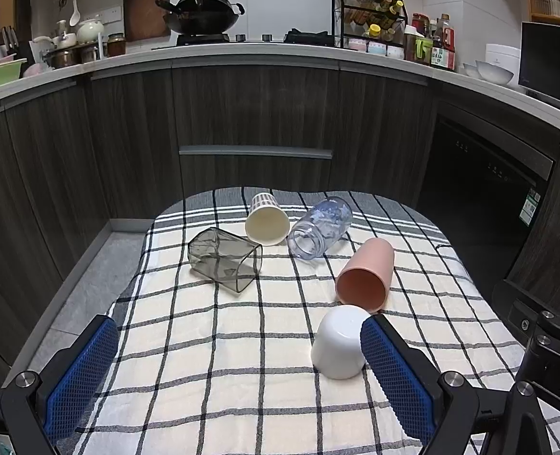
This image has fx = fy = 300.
<question>distance from camera to the surface at (92, 16)?</question>
<answer>107.3 cm.</answer>
<question>In this picture, how far from the camera is the surface at (22, 389)?</question>
<answer>4.7 cm.</answer>
<question>distance from camera to the surface at (221, 336)?</question>
<answer>33.7 cm.</answer>
<question>Depth reading at the surface at (61, 258)?</question>
<answer>84.7 cm.</answer>
<question>If I drew a straight line from the surface at (108, 380) to the surface at (22, 389), how long would it be?</question>
<answer>27.4 cm.</answer>
<question>What is the range offset of the surface at (341, 164) behind the surface at (108, 380)?</question>
<answer>85.9 cm.</answer>
<question>What depth does the camera see the surface at (108, 0) at?</question>
<answer>104.7 cm.</answer>
